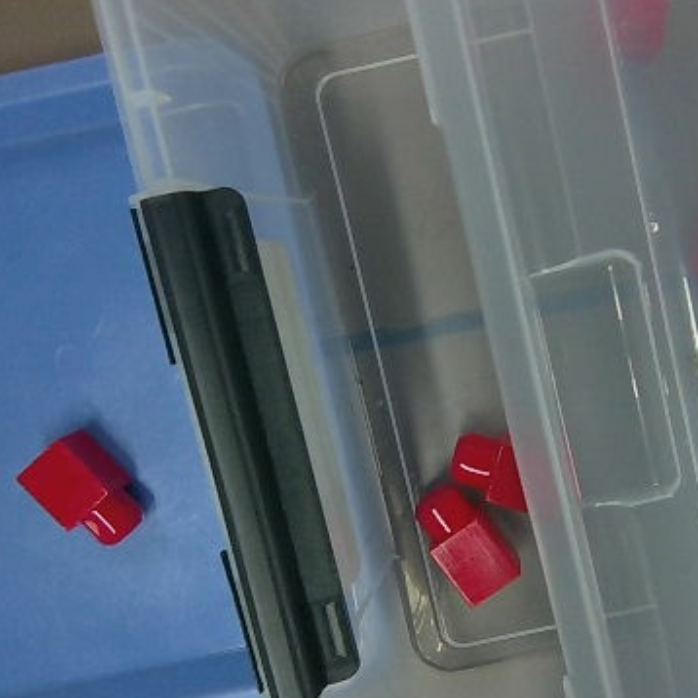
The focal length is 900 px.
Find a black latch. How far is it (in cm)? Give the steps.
Pixel: (254, 461)
Edges: (208, 455), (303, 431)
Size in the image = sqrt((303 - 208)^2 + (455 - 431)^2) = 98 px
True size ≈ 3.1 cm
Depth = focal length * true size / size in the image = 900 * 3.1 / 98 = 28.5 cm
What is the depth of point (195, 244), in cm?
28.3
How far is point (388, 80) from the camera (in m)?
0.45
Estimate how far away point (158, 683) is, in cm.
48.7
